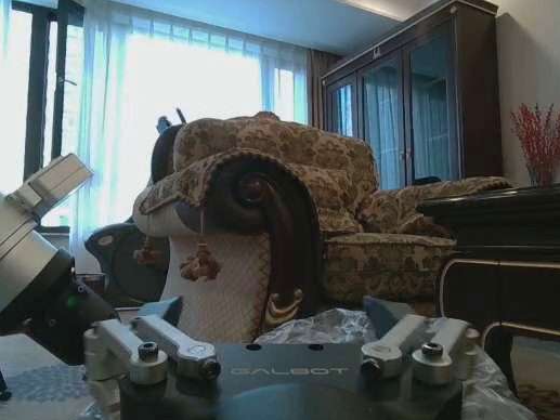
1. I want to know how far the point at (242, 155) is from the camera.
1.02 m
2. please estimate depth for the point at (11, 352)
1.61 m
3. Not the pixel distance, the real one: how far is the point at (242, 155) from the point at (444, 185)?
0.97 m
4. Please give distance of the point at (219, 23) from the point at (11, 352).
3.18 m
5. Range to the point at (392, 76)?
3.44 m
